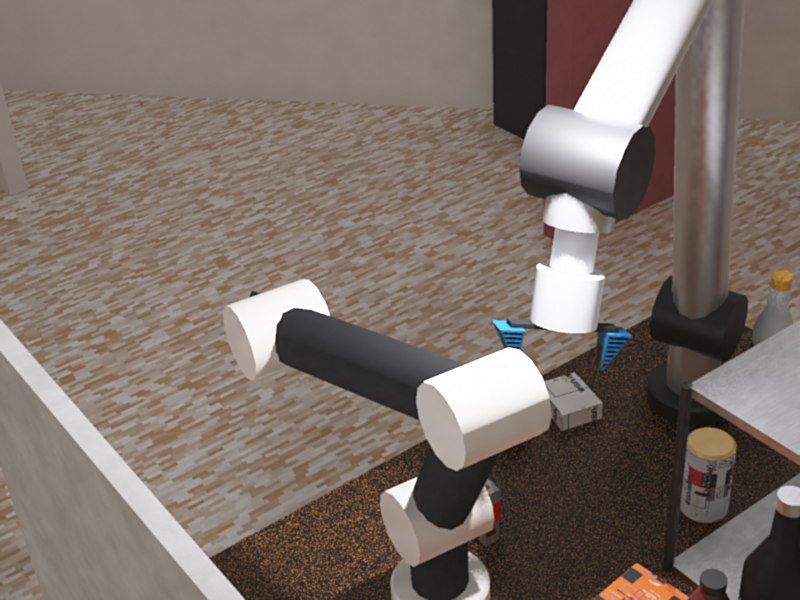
Input: Depth to the can seen at column 707, row 475, please. No need to be exact.
Output: 1.6 m.
Input: what depth is the surface at column 219, row 300 at
No need to be exact.
Output: 3.5 m.
Input: Find which of the box seen at column 572, row 401 and the surface at column 234, row 465 lies farther from the camera.
Output: The surface at column 234, row 465.
Input: The surface at column 762, row 369 is how far from the camera? No need to be exact.
Output: 1.4 m.
Input: Of the surface at column 242, row 149 and the surface at column 693, row 335, which is a longer way from the camera?
Output: The surface at column 242, row 149.
Input: What's the distance to the surface at column 383, row 558 from the camera position? No need to be exact.
Output: 1.6 m.
